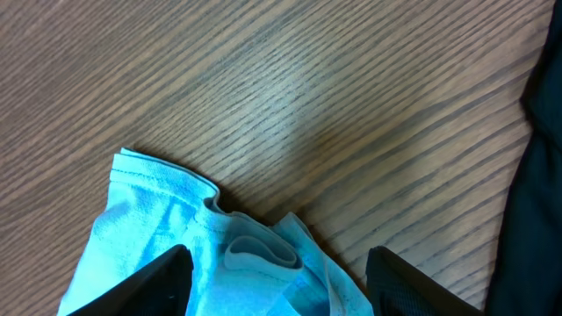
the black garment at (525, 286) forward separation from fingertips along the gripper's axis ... 0.037 meters
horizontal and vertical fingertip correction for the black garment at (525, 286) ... right by 0.131 meters / down by 0.054 meters
